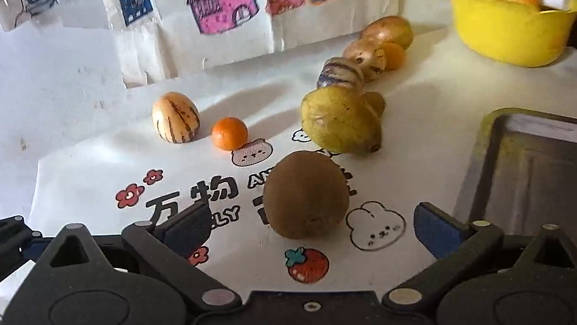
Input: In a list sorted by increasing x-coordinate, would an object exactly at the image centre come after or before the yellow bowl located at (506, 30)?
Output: before
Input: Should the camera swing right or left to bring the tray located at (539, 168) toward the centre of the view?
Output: right
